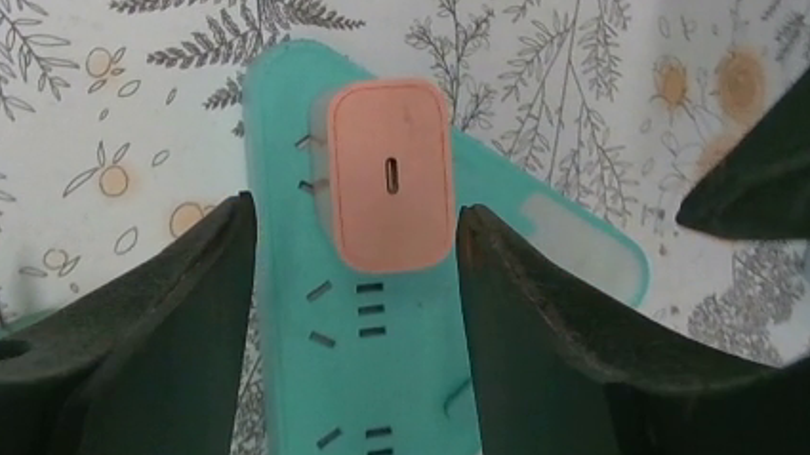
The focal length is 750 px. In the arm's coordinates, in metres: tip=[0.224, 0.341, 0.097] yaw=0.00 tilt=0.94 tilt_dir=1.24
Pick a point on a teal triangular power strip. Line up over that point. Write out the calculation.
Teal triangular power strip: pixel (380, 393)
Spot straight below the gripper: (328, 211)
Gap right in the image: about 0.031 m
Gap up in the image: about -0.057 m
Image right, in the arm's axes = (cos(yaw), sin(yaw)) = (cos(0.00), sin(0.00)) = (1.000, 0.000)
Image up, in the arm's axes = (-sin(yaw), cos(yaw)) = (0.000, 1.000)
Move = gap right * image right + gap up * image up = 0.031 * (1.000, 0.000) + (-0.057) * (0.000, 1.000) = (0.031, -0.057) m
New position = tip + move = (0.224, 0.341) + (0.031, -0.057) = (0.255, 0.284) m
Distance to move = sqrt(0.031^2 + (-0.057)^2) = 0.065 m
Lined up before the move (within 0.02 m)? 0.065 >= 0.02, so no
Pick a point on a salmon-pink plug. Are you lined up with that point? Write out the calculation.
Salmon-pink plug: pixel (393, 174)
Spot straight below the gripper: (328, 211)
Gap right in the image: about 0.014 m
Gap up in the image: about 0.008 m
Image right, in the arm's axes = (cos(yaw), sin(yaw)) = (cos(0.00), sin(0.00)) = (1.000, 0.000)
Image up, in the arm's axes = (-sin(yaw), cos(yaw)) = (0.000, 1.000)
Move = gap right * image right + gap up * image up = 0.014 * (1.000, 0.000) + 0.008 * (0.000, 1.000) = (0.014, 0.008) m
New position = tip + move = (0.224, 0.341) + (0.014, 0.008) = (0.238, 0.349) m
Distance to move = sqrt(0.014^2 + 0.008^2) = 0.016 m
Lined up (within 0.02 m)? 0.016 < 0.02, so yes
